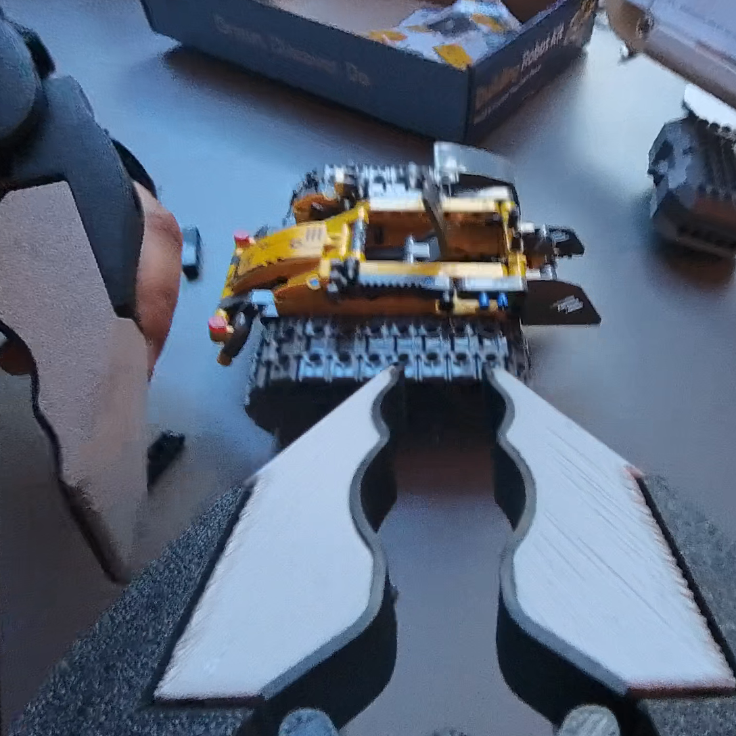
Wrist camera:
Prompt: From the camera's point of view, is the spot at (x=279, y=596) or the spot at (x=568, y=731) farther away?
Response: spot at (x=279, y=596)

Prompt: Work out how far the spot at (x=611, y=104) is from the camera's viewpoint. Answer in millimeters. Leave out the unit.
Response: 448

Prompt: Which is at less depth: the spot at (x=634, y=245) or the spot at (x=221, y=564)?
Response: spot at (x=221, y=564)

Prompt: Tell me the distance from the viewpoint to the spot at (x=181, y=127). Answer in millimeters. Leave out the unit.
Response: 463

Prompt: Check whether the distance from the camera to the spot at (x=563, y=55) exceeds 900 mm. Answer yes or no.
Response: No

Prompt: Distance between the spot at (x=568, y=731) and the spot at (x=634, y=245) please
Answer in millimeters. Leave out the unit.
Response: 339

